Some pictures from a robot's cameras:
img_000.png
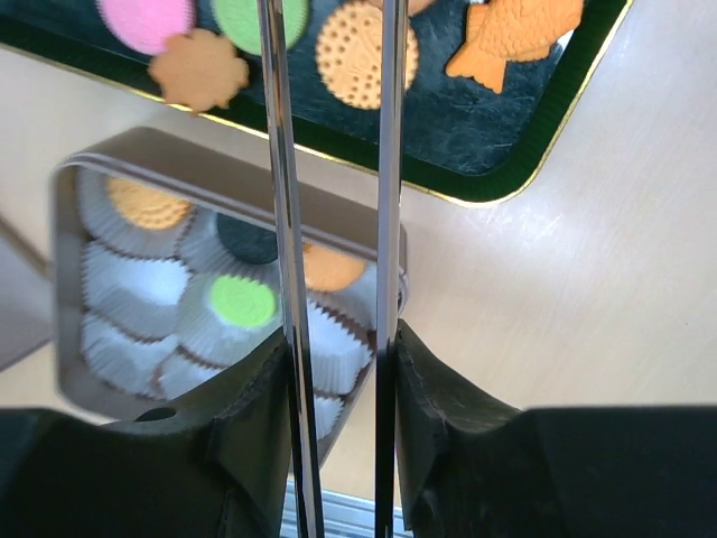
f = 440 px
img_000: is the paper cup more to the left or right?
left

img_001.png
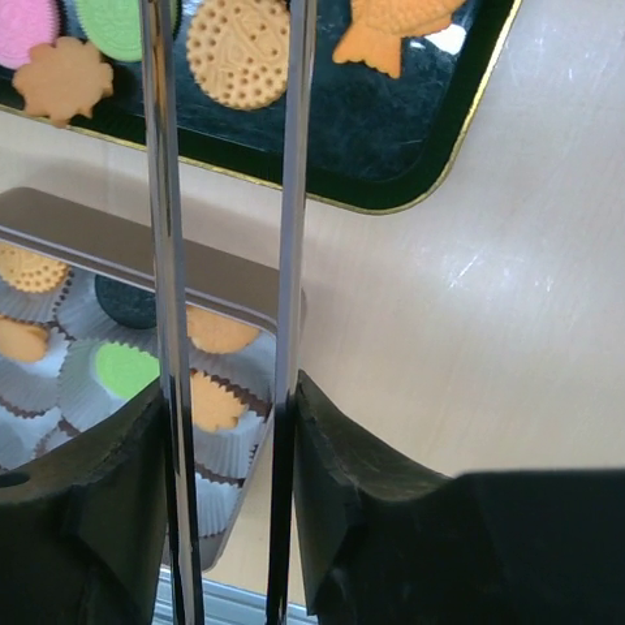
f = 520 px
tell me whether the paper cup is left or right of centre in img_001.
left

